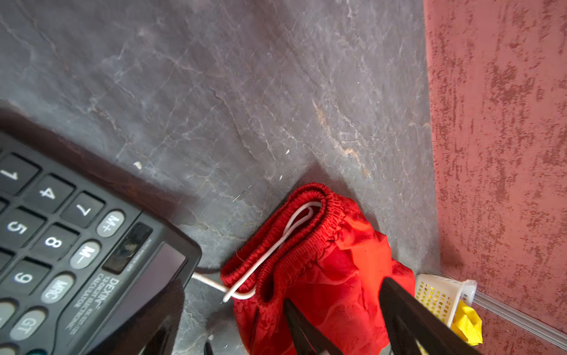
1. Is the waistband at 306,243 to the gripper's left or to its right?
right
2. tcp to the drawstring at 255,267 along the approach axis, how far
82 mm
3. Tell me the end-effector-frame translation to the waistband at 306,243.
30 mm to the right, 70 mm down, 101 mm forward
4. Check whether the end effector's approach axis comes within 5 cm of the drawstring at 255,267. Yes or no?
no
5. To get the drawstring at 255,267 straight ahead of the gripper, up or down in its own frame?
down
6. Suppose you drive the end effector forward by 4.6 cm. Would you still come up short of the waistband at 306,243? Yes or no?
yes
